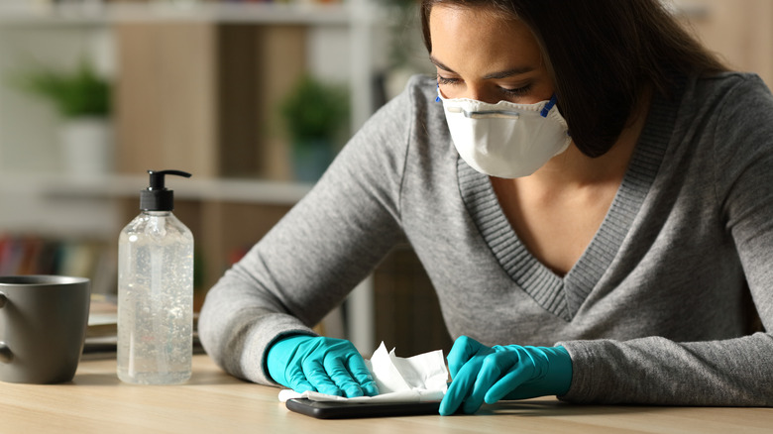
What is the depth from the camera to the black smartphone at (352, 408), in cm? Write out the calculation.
Edges: (287, 408), (438, 411)
Physical span across the view ≈ 13.3 cm
Span in pixels = √((438 − 287)² + (411 − 408)²) = 151 px
Focal length ≈ 1970 px
Depth = focal length × physical span ÷ span in pixels = 1970 × 13.3 ÷ 151 = 173.5 cm
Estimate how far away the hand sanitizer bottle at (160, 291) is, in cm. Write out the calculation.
Edges: (157, 171), (153, 385)
Physical span across the view ≈ 20.2 cm
Span in pixels = √((157 − 153)² + (385 − 171)²) = 214 px
Depth = focal length × physical span ÷ span in pixels = 1970 × 20.2 ÷ 214 = 186.0 cm
